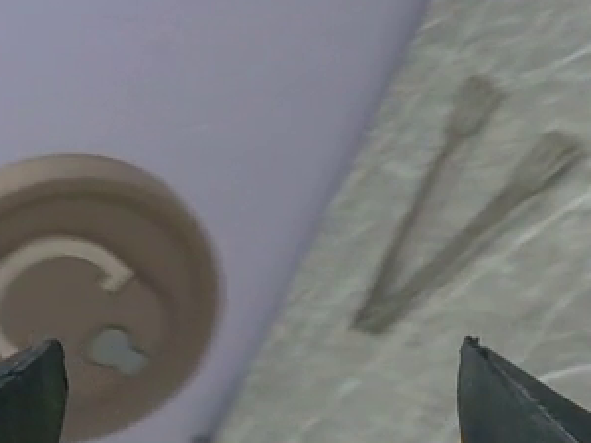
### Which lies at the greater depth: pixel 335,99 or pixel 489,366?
pixel 335,99

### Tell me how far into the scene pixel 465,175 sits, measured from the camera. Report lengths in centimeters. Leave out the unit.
75.5

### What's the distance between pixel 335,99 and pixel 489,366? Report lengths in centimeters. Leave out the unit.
83.5

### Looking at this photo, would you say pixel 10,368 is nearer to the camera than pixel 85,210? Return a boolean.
true

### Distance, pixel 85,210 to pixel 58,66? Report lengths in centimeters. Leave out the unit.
58.9

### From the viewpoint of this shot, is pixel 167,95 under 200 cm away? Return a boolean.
true

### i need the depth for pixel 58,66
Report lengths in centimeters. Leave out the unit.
80.3

